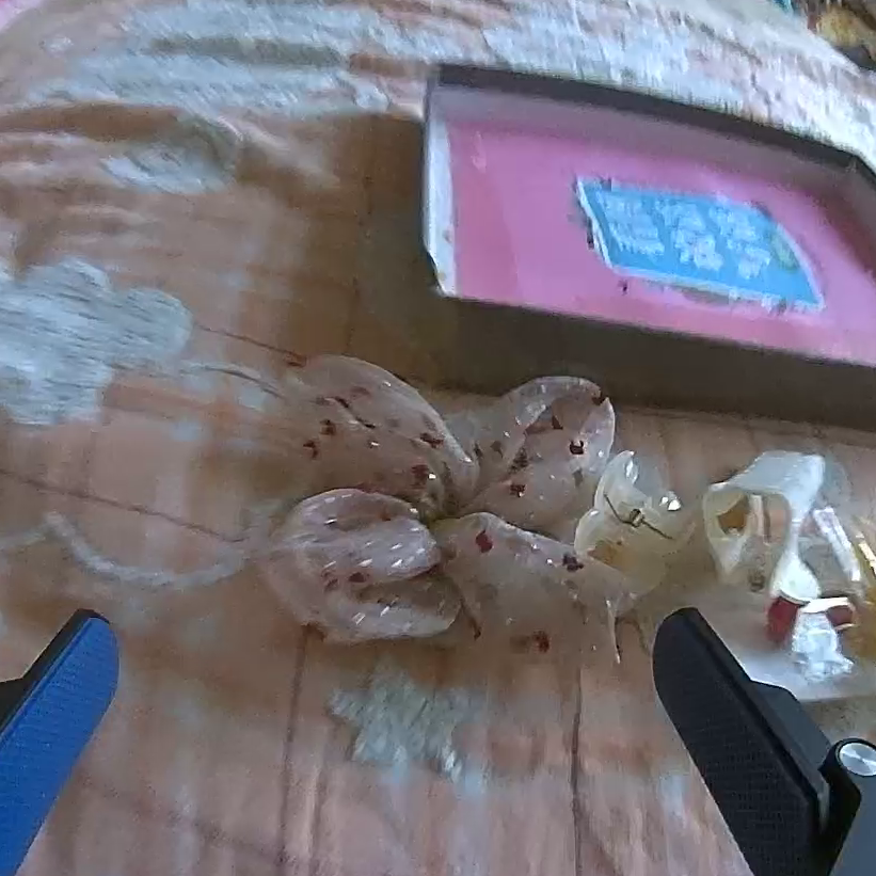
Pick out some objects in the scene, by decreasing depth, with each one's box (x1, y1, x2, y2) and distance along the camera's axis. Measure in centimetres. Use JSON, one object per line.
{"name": "blue paper card", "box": [576, 178, 823, 310], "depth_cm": 28.8}
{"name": "sheer ribbon bow", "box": [262, 356, 632, 654], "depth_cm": 16.4}

